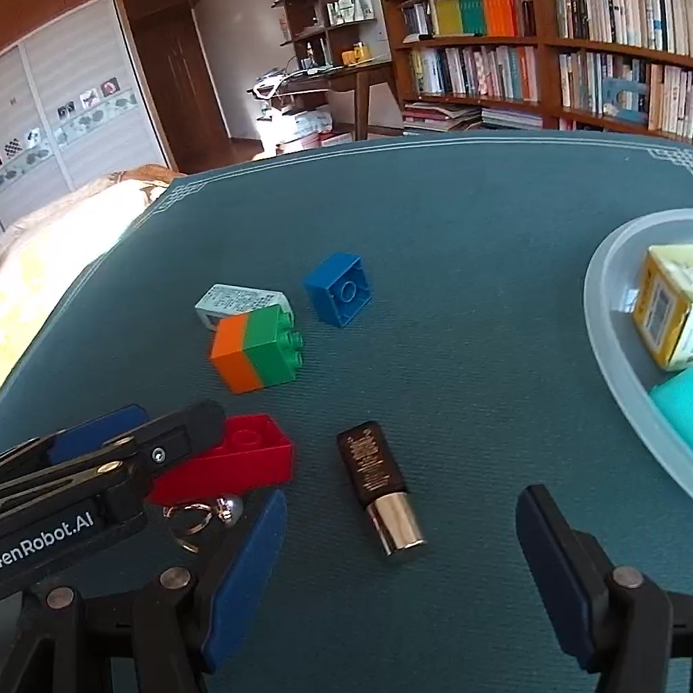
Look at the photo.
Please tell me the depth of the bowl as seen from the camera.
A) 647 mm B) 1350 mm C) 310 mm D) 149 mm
D) 149 mm

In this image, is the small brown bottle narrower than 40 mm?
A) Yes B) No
A) Yes

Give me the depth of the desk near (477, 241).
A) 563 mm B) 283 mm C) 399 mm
B) 283 mm

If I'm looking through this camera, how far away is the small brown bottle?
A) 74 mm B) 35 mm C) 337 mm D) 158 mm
D) 158 mm

